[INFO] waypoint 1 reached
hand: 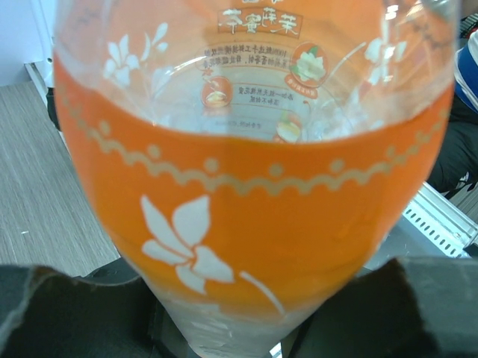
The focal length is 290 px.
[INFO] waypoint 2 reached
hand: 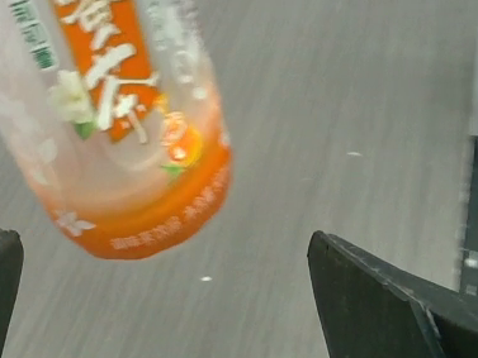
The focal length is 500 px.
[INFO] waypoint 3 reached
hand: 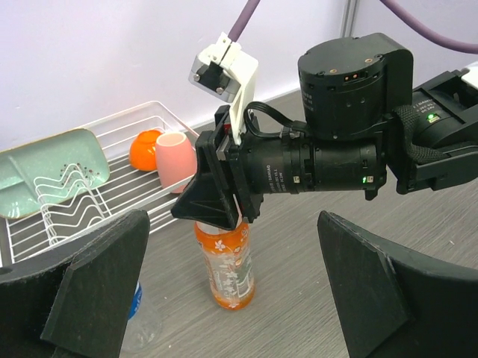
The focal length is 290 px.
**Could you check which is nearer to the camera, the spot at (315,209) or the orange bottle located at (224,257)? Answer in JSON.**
{"value": "orange bottle located at (224,257)"}

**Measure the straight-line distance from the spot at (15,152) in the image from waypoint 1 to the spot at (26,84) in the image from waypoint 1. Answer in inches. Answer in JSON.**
{"value_in": 7.8}

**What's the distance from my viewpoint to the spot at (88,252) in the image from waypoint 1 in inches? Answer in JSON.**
{"value_in": 16.2}

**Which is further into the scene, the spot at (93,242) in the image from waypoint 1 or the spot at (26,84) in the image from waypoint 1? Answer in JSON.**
{"value": "spot at (26,84) in the image from waypoint 1"}

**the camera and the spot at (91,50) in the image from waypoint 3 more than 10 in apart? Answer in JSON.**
{"value": true}

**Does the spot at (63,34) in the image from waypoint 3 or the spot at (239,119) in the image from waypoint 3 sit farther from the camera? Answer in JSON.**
{"value": "spot at (63,34) in the image from waypoint 3"}

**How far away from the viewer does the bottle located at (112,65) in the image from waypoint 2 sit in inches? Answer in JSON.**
{"value_in": 4.6}

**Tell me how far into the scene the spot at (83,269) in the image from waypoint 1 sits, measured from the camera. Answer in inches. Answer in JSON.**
{"value_in": 15.6}

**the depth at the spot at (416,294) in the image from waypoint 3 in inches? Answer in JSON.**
{"value_in": 2.8}

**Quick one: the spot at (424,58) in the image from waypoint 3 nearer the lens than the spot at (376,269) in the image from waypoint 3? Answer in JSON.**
{"value": false}

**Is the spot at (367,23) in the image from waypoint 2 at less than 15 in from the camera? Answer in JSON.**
{"value": false}

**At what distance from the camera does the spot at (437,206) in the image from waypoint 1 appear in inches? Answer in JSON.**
{"value_in": 23.1}

